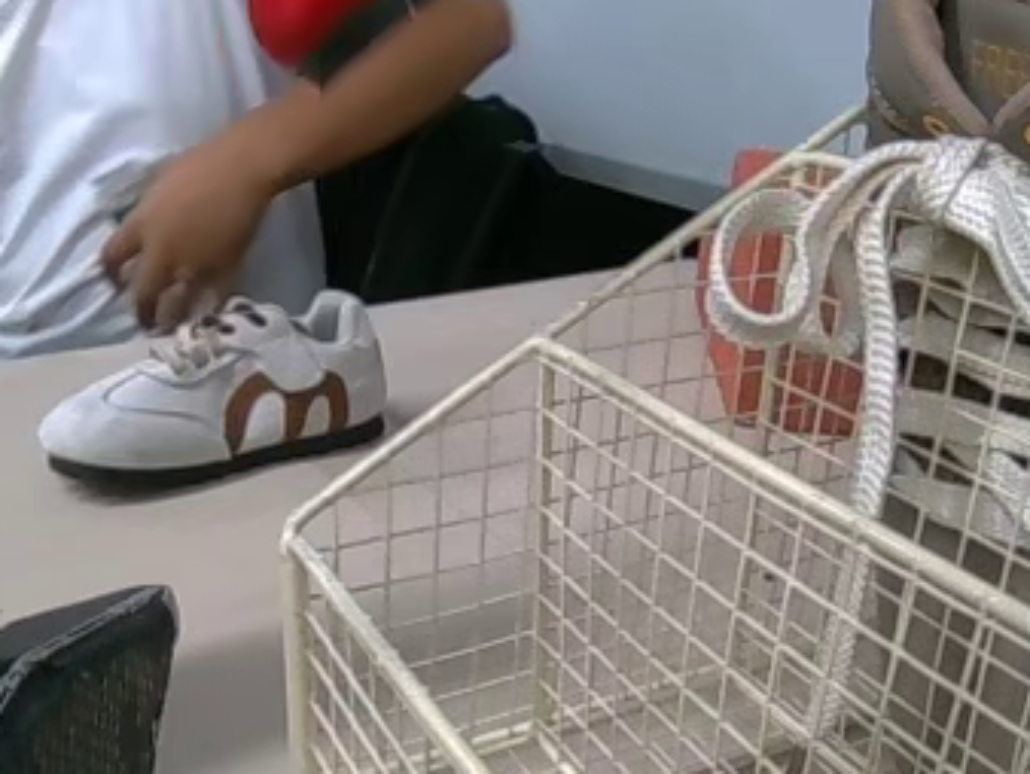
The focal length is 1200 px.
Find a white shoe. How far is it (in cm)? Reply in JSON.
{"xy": [254, 385], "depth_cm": 51.2}
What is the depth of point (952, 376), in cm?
23.5
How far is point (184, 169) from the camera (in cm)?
80.1
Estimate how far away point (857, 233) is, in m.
0.23
